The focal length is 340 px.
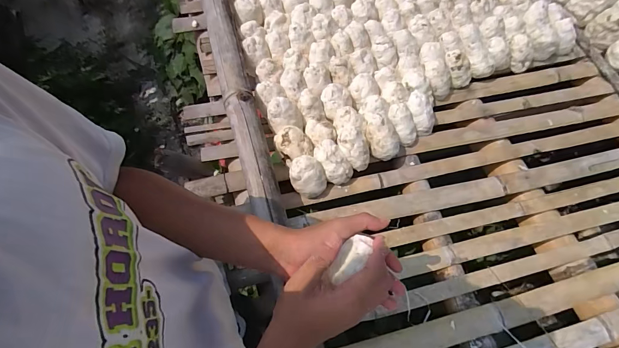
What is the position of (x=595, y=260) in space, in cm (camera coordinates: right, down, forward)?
(57.7, 17.4, 69.4)

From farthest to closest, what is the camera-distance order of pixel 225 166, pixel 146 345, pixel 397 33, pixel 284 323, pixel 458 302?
1. pixel 397 33
2. pixel 225 166
3. pixel 458 302
4. pixel 284 323
5. pixel 146 345

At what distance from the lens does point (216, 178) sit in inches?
27.36

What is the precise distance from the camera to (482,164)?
2.498ft

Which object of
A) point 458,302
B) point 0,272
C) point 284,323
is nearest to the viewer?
point 0,272

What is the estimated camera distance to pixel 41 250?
187 mm

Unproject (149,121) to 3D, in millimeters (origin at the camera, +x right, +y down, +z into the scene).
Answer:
(-746, -244, 1599)

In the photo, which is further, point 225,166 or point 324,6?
point 324,6

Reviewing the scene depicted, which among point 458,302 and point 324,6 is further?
point 324,6

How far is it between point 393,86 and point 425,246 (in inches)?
13.68

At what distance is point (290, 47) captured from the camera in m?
0.78

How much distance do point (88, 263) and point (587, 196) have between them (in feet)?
3.02

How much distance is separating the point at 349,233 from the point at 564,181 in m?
0.64

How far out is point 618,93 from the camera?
879 mm

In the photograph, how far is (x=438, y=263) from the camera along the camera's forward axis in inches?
25.36

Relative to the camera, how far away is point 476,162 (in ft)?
2.49

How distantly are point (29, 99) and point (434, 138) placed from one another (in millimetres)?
713

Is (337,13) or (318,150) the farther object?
(337,13)

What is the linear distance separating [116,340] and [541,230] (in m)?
0.76

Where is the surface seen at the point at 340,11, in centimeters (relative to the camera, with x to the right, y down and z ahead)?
(7.5, -39.7, 84.3)

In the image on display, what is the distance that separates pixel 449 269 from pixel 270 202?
365 millimetres

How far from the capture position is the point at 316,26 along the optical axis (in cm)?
81.0

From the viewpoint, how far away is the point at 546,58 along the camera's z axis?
2.949 feet
